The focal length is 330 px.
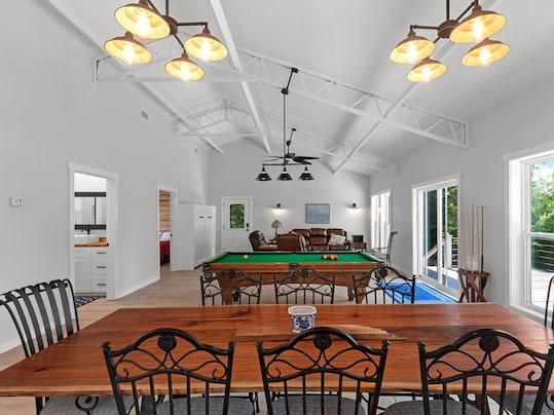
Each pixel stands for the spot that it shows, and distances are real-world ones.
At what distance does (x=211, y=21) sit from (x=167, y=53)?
4.75 ft

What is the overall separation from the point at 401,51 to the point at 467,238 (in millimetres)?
3800

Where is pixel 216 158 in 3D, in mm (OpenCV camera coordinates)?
(-2099, -1708, 11573)

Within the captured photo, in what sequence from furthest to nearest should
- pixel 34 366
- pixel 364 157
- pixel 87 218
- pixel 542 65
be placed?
pixel 364 157 → pixel 87 218 → pixel 542 65 → pixel 34 366

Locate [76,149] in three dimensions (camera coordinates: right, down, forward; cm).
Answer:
(-283, -82, 481)

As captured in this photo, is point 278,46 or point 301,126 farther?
point 301,126

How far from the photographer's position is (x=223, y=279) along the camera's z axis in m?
4.27

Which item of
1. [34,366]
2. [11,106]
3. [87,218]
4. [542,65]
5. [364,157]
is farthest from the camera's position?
[364,157]

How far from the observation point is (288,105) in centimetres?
709

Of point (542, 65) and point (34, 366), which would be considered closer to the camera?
point (34, 366)

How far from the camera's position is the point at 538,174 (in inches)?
147

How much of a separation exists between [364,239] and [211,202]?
5.52 meters

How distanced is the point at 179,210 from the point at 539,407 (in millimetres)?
8327

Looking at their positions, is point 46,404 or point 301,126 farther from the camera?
point 301,126

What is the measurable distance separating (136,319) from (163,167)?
6.16 m

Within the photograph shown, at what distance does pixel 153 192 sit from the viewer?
23.7 feet

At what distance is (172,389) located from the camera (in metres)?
1.22

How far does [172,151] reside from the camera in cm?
829

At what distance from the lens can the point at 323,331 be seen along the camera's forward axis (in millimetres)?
1101

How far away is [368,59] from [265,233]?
795 centimetres

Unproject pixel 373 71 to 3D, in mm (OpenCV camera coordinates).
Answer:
(1313, -1841, 4352)

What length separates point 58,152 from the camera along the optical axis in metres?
4.46

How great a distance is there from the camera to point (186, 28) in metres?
5.11
